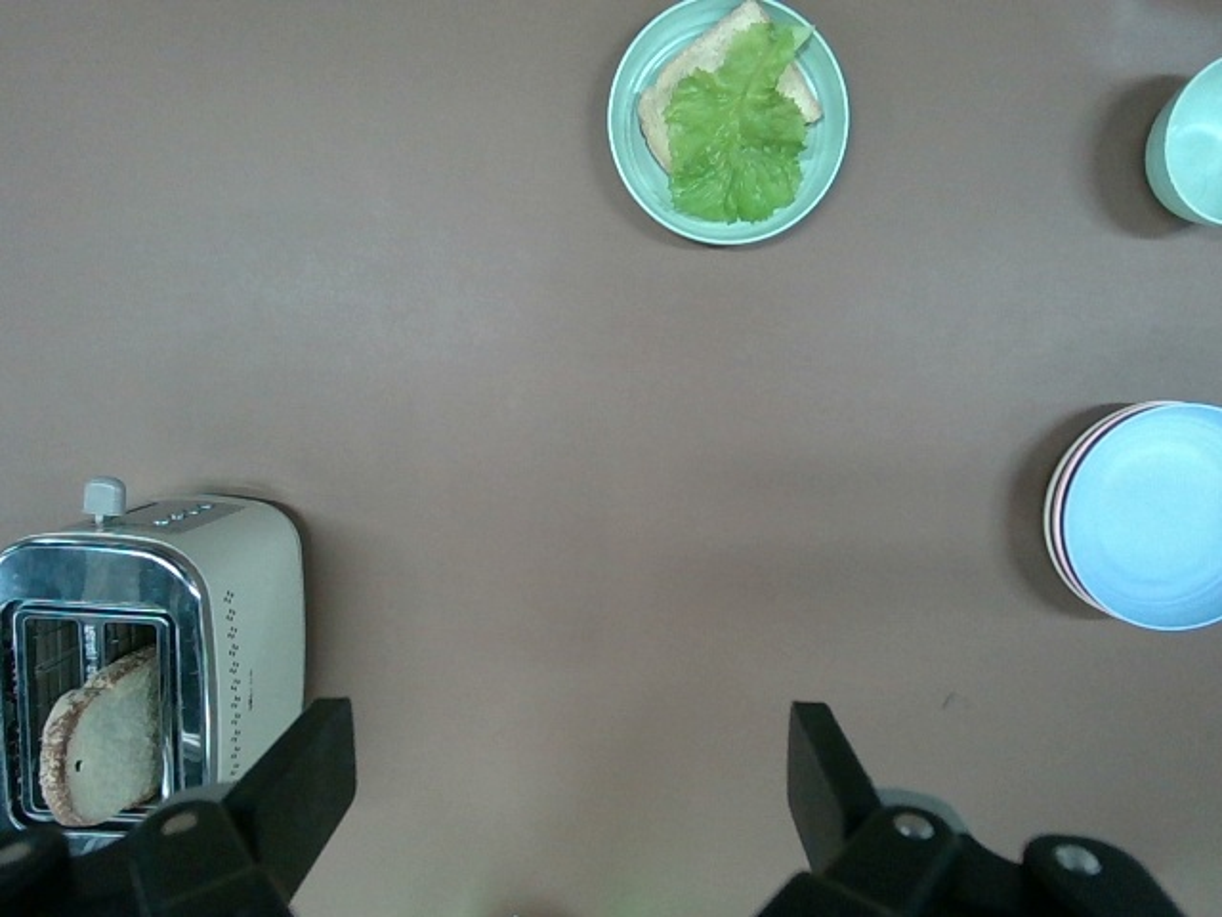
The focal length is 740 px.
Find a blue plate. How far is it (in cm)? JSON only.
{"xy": [1142, 497], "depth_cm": 65.7}
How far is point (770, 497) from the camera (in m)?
0.672
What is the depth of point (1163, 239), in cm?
64.9
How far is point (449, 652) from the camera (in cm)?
68.6
